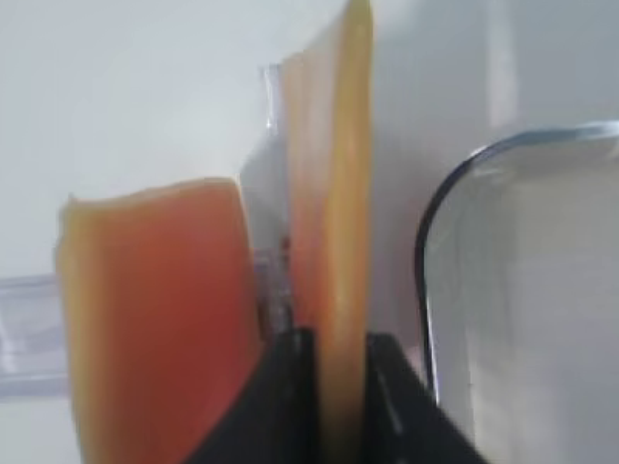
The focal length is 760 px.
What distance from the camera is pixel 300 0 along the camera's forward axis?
0.627ft

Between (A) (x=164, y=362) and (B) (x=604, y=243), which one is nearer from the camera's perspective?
(A) (x=164, y=362)

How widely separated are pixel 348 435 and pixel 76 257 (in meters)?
0.046

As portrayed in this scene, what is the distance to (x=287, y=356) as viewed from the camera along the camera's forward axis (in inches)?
4.23

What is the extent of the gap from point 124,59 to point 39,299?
2.89 inches

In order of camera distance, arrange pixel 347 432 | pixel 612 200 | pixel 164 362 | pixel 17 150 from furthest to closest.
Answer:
pixel 17 150
pixel 612 200
pixel 164 362
pixel 347 432

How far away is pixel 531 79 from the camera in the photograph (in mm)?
187

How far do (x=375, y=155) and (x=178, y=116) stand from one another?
54 millimetres

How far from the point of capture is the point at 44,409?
0.229 meters

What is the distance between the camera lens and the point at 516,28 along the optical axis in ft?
0.605

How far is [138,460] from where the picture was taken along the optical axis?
0.382 feet

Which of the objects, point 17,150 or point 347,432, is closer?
point 347,432

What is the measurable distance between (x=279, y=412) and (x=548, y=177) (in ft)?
0.409

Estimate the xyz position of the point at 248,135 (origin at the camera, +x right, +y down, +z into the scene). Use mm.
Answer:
(-16, -26, 201)

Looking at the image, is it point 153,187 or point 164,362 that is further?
point 153,187

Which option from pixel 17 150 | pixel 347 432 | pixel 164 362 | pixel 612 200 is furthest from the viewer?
pixel 17 150

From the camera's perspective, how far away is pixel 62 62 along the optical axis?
0.205 metres

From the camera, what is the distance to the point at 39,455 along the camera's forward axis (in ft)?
0.761

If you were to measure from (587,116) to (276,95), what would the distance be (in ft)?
0.259

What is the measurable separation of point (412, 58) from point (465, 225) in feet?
0.150

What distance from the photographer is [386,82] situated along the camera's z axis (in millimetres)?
193

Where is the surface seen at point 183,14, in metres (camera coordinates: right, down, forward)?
(-0.033, -0.057, 0.197)

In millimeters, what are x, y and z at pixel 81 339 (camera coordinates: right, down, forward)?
(-32, 15, 110)
